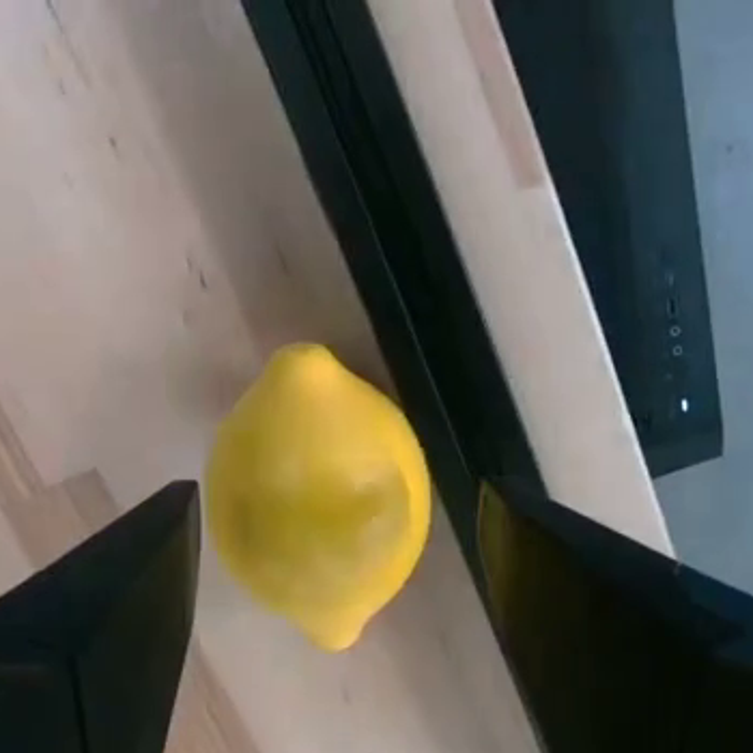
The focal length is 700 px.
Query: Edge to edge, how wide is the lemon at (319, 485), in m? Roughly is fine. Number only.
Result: 0.04
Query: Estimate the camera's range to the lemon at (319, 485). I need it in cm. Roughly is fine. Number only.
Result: 12
